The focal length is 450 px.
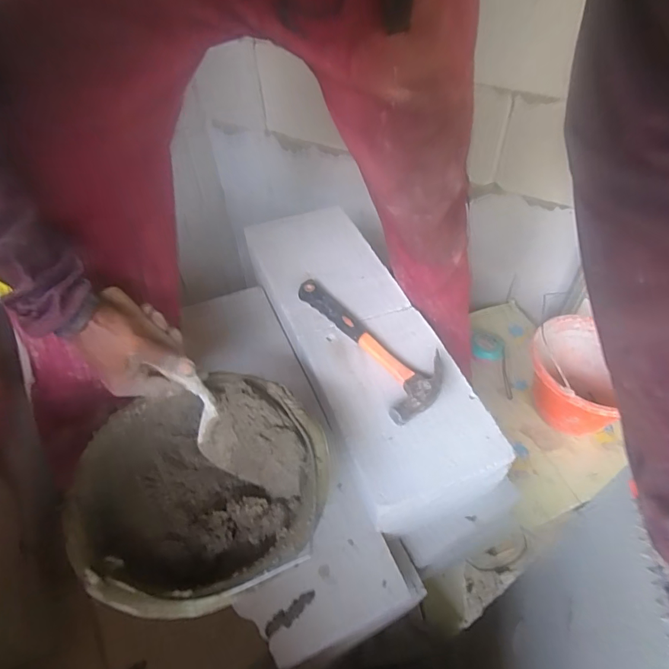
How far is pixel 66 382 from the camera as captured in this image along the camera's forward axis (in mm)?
626

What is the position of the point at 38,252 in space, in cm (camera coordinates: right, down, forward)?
(-24.7, -6.6, 42.1)

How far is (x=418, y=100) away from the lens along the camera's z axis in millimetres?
516

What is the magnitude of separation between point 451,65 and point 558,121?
52.9 cm

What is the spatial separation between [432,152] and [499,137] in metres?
0.548

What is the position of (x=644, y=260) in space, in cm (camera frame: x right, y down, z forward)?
(16.3, -3.8, 22.4)

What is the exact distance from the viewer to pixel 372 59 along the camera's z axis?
0.492m

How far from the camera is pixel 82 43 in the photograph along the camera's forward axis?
451 mm

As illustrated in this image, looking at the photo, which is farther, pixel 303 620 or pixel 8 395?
pixel 8 395

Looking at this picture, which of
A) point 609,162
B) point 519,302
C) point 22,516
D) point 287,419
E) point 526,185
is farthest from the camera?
point 519,302

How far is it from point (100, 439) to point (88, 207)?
257 millimetres

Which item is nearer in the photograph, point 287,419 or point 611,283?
point 611,283

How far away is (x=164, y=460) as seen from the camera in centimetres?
53.2

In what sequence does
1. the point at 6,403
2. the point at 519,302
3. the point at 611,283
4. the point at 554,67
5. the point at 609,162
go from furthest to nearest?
the point at 519,302
the point at 554,67
the point at 6,403
the point at 611,283
the point at 609,162

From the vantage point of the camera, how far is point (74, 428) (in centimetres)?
65.4

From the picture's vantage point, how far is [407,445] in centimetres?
57.1

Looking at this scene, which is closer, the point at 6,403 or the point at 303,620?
the point at 303,620

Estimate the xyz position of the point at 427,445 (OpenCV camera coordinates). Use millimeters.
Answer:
(125, 148, 570)

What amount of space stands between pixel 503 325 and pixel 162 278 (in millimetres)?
867

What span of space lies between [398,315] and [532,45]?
0.601 m

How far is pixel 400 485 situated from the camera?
53.7 centimetres

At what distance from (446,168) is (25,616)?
720 millimetres

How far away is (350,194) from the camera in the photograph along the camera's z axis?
1287 mm
